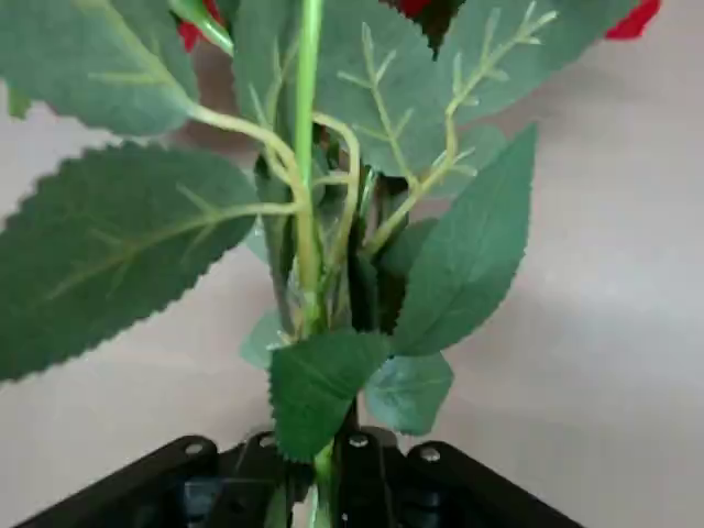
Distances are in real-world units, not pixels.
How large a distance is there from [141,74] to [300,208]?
0.04 m

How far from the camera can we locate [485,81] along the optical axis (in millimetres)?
104

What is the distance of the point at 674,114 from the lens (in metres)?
0.19

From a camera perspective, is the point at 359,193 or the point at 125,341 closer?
the point at 359,193

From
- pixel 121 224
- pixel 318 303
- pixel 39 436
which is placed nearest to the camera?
pixel 121 224

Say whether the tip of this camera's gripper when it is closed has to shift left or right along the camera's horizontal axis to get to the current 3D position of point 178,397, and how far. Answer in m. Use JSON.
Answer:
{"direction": "left", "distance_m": 0.067}

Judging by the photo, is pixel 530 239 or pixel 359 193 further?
pixel 530 239

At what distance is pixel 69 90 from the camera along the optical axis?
0.08 metres

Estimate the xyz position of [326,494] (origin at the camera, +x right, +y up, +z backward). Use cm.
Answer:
(-0.7, -6.1, -11.5)

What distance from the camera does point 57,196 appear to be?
2.89 inches

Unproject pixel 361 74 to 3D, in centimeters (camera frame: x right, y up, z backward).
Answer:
(0.2, 4.7, -10.2)

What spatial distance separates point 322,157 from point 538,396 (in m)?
0.15

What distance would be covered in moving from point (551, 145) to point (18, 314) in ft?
0.64

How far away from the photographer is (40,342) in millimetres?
72

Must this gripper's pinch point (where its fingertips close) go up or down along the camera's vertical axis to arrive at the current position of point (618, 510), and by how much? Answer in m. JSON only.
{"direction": "down", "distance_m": 0.058}

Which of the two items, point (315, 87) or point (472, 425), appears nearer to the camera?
point (315, 87)

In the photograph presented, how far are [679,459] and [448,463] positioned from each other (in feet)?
0.53

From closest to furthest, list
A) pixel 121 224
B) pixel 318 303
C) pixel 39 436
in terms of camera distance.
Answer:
pixel 121 224
pixel 318 303
pixel 39 436

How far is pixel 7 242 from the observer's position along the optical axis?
0.225 ft

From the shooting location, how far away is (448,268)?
0.09 meters

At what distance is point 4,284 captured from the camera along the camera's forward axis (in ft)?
0.22

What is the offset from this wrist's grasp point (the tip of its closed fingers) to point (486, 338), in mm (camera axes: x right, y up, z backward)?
(67, 21, -31)

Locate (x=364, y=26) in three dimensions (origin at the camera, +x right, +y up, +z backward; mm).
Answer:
(2, 56, -97)

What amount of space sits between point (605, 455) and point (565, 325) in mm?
62

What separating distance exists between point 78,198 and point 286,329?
0.196 ft

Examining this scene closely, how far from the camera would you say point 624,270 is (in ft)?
0.62

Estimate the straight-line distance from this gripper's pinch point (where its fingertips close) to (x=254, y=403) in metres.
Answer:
0.04
